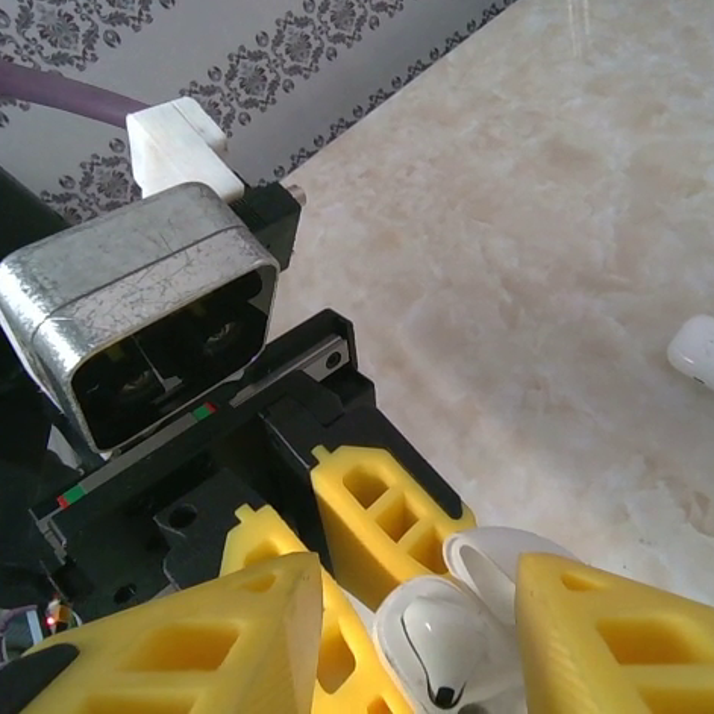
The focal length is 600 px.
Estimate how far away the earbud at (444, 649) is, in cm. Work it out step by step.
True size: about 1.3 cm
Edge pixels: (419, 659), (484, 634)
Size in the image = sqrt((484 - 419)^2 + (659 - 634)^2) = 70 px
Distance from the camera = focal length * true size / size in the image = 600 * 1.3 / 70 = 11.1 cm
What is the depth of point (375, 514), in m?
0.143
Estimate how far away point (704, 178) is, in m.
0.479
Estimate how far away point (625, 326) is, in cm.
43.8
